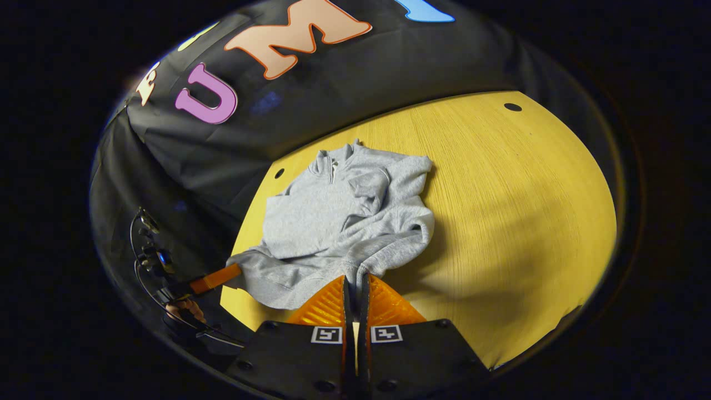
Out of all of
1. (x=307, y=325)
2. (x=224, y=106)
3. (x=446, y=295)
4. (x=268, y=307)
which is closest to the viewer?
(x=307, y=325)

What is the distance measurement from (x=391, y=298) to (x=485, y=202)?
0.760ft

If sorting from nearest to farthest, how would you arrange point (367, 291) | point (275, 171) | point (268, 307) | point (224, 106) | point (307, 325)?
1. point (307, 325)
2. point (367, 291)
3. point (268, 307)
4. point (224, 106)
5. point (275, 171)

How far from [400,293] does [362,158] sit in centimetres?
32.1

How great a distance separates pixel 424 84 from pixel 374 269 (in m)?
0.53

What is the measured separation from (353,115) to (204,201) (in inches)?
36.61

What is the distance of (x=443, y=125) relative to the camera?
37.5 centimetres

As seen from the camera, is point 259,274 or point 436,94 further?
point 436,94

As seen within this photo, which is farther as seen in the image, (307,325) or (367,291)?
(367,291)

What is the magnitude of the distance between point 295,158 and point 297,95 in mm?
299

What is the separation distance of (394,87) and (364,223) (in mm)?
438

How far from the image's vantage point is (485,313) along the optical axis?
0.14m

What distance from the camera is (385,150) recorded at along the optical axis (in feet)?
1.40

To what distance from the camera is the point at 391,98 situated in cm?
43.1

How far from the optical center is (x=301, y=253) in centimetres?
30.0

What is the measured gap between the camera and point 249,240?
50.6cm

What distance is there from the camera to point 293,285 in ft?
0.79

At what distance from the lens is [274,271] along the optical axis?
0.26m

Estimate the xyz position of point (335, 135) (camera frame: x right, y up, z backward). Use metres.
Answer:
(-0.075, 0.288, -0.613)

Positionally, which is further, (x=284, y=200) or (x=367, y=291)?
(x=284, y=200)

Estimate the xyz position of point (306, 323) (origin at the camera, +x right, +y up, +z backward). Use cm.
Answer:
(-2.7, -7.4, -7.5)

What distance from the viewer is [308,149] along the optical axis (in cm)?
66.0

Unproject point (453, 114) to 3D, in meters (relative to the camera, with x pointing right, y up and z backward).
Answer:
(0.268, 0.281, -0.380)
